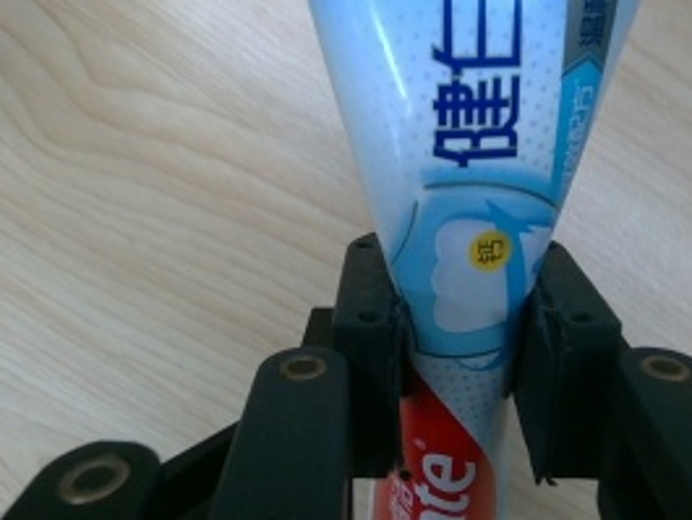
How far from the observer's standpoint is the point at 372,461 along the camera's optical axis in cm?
8.1

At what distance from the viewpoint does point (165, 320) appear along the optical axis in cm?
19.1

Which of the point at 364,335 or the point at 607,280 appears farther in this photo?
the point at 607,280

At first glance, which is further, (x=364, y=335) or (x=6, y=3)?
(x=6, y=3)

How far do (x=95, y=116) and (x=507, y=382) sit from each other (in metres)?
0.167

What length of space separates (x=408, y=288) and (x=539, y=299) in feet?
0.062

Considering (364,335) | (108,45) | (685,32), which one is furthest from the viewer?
(108,45)

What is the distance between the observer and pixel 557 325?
0.073 m

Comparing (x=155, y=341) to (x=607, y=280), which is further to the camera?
(x=155, y=341)

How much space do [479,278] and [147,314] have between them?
14.4cm

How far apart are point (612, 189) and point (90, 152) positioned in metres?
0.169

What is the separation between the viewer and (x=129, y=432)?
19.3 centimetres

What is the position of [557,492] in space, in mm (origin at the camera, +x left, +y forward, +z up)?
(-64, 168, -71)

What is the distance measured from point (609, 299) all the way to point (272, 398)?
0.434 ft

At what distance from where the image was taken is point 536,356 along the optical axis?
0.078 metres

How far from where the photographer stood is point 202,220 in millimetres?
189

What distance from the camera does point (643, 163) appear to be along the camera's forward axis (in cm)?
16.3

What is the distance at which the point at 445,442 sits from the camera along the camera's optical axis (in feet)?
0.288

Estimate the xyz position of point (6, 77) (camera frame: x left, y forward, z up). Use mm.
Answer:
(114, 202, 62)

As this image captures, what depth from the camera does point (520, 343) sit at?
0.274 ft

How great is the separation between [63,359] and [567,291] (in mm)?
174

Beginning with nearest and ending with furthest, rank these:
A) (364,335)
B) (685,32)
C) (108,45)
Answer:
(364,335) < (685,32) < (108,45)

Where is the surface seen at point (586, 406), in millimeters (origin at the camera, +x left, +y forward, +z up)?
(-32, 72, -19)
